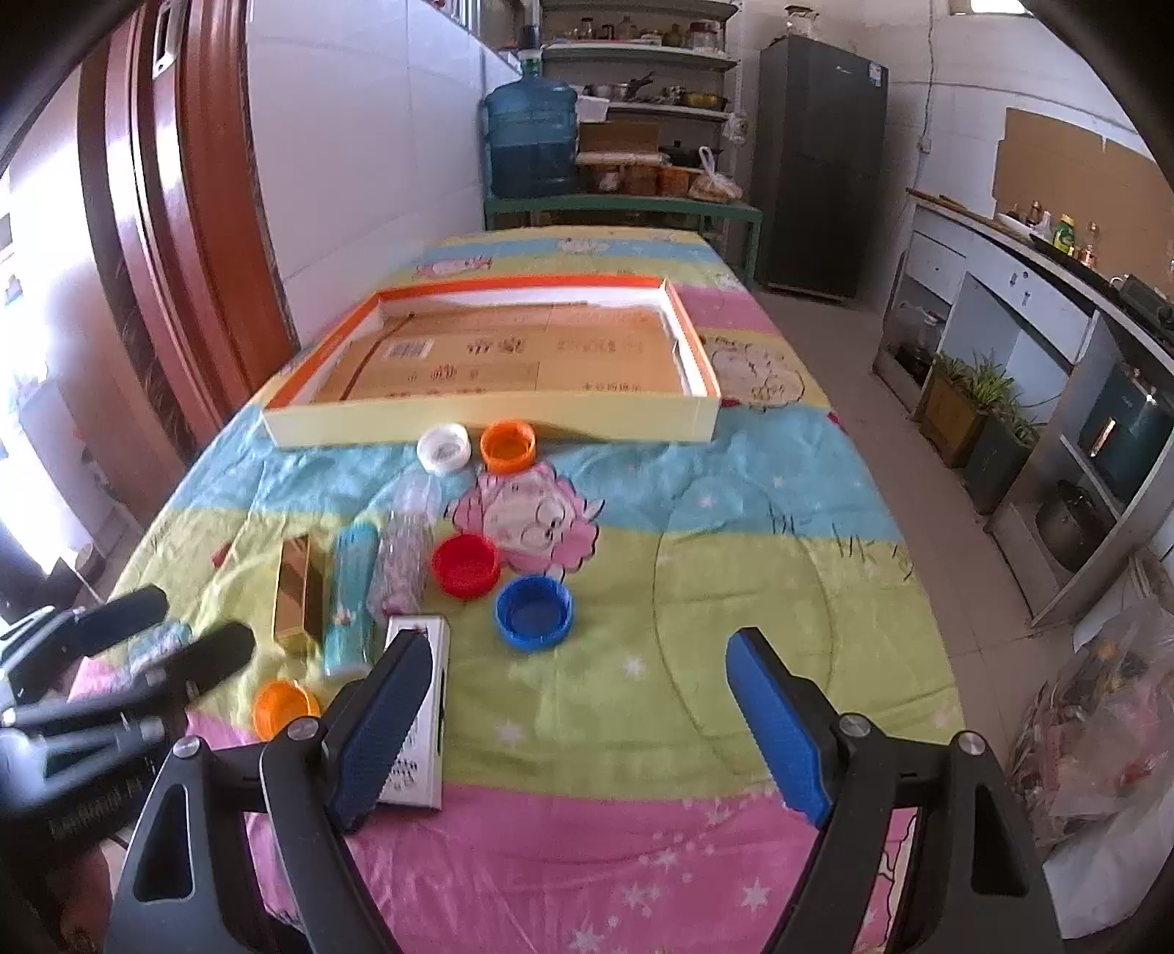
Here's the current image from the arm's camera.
the depth move for the white Hello Kitty box at [577, 356] to reach the red cap at [467, 564], relative to the camera, is closer
Pushing the blue cap at [536, 607] to the white Hello Kitty box at [577, 356] moves it, in depth from the camera, farther
the location of the blue cap at [536, 607] relative to the white cap at [442, 448], in camera left/right, up/down, forward/back: 6.3cm right, 7.8cm down and 7.0cm back
camera-frame move from the red cap at [467, 564] to the bright cartoon cloth at [613, 813]: 6.4cm right, 8.0cm down and 7.3cm back
the on-screen vertical direction for getting the white Hello Kitty box at [577, 356] to the red cap at [467, 564] is down
